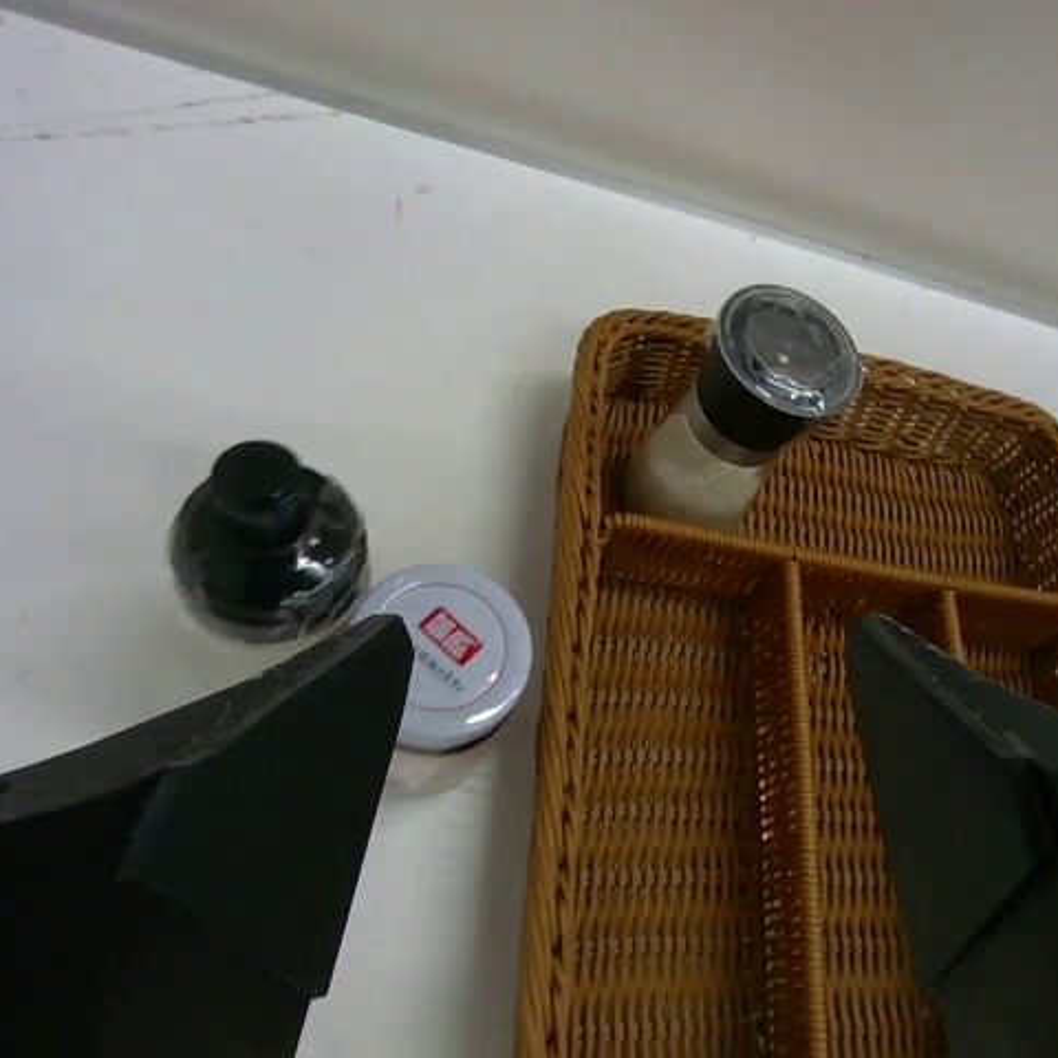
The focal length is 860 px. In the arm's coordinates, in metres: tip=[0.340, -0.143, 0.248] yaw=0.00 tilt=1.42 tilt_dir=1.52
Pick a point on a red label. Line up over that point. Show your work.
Red label: at (439, 627)
Spot straight below the gripper: (441, 864)
Gap right in the picture ≈ -0.021 m
Gap up in the picture ≈ 0.059 m
Picture right, in the arm's axes = (cos(yaw), sin(yaw)) = (cos(0.00), sin(0.00)) = (1.000, 0.000)
Picture up, in the arm's axes = (-sin(yaw), cos(yaw)) = (0.000, 1.000)
Move = gap right * picture right + gap up * picture up = -0.021 * (1.000, 0.000) + 0.059 * (0.000, 1.000) = (-0.021, 0.059) m
New position = tip + move = (0.340, -0.143) + (-0.021, 0.059) = (0.319, -0.084) m
Distance to move = sqrt((-0.021)^2 + 0.059^2) = 0.063 m
Lined up to begin with (within 0.02 m)? 0.063 >= 0.02, so no
